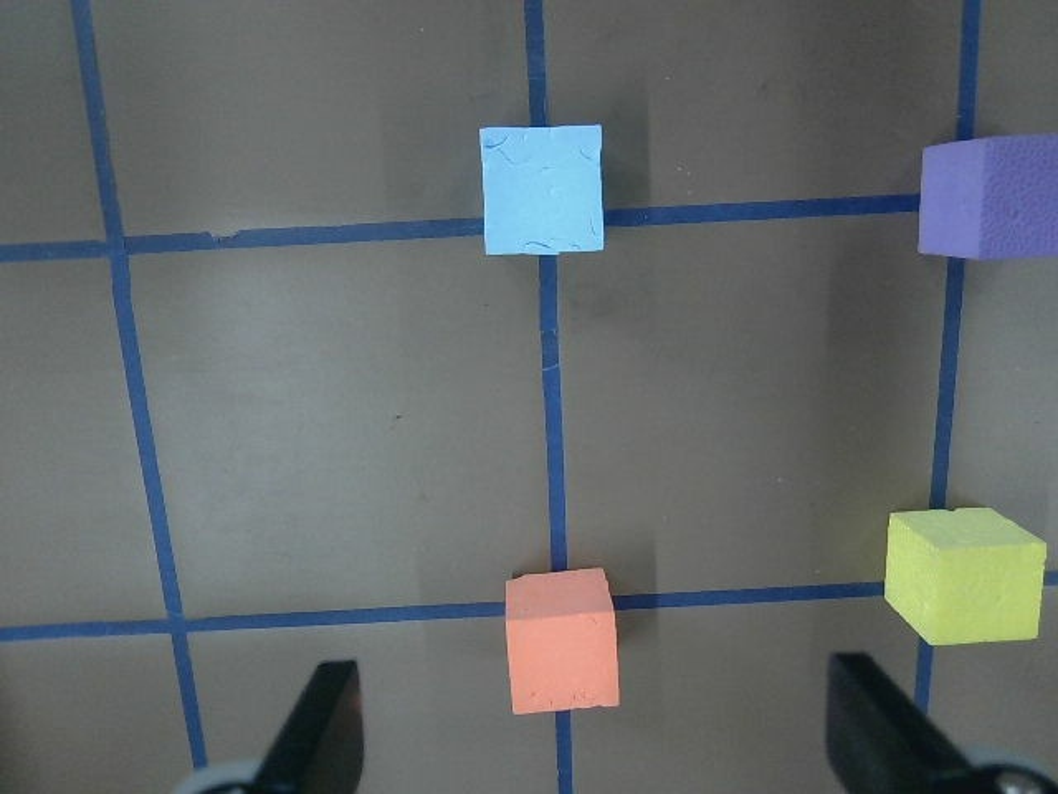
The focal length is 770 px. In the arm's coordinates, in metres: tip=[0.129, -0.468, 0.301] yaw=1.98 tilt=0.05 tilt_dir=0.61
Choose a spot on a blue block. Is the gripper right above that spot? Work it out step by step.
Blue block: at (541, 174)
Going straight down, the gripper lands at: (548, 413)
Gap right in the image ≈ -0.003 m
Gap up in the image ≈ 0.131 m
Image right, in the arm's axes = (cos(yaw), sin(yaw)) = (cos(1.98), sin(1.98)) = (-0.398, 0.917)
Image up, in the arm's axes = (-sin(yaw), cos(yaw)) = (-0.917, -0.398)
Move = gap right × image right + gap up × image up = -0.003 × (-0.398, 0.917) + 0.131 × (-0.917, -0.398) = (-0.119, -0.055) m
Target = tip + move = (0.129, -0.468) + (-0.119, -0.055) = (0.010, -0.523) m
Distance to move = √((-0.119)² + (-0.055)²) = 0.131 m
Lined up (within 0.02 m)? 0.131 ≥ 0.02, so no
